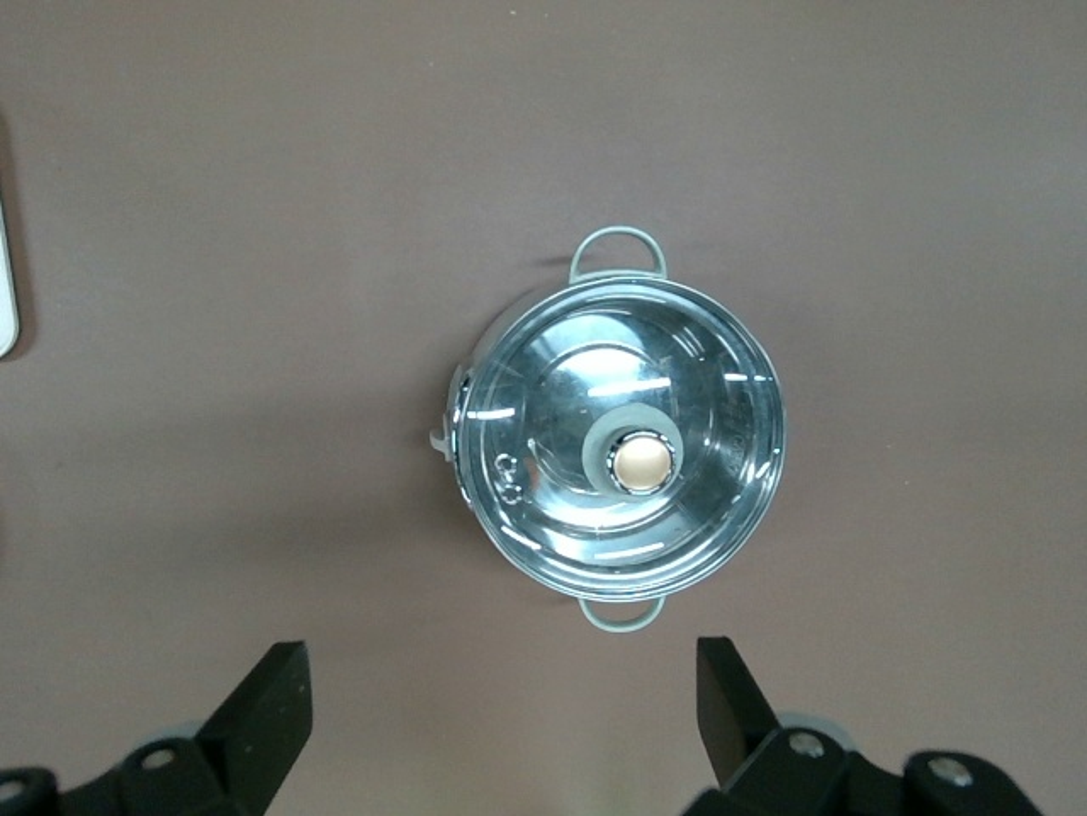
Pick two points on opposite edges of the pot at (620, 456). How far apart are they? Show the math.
Physical span ≈ 24.4 cm
Edge pixels: (501, 551), (734, 318)
Span in pixels = √((734 - 501)² + (551 - 318)²) = 330 px
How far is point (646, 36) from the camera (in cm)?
55.5
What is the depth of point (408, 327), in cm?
57.7
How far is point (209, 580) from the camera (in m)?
0.598
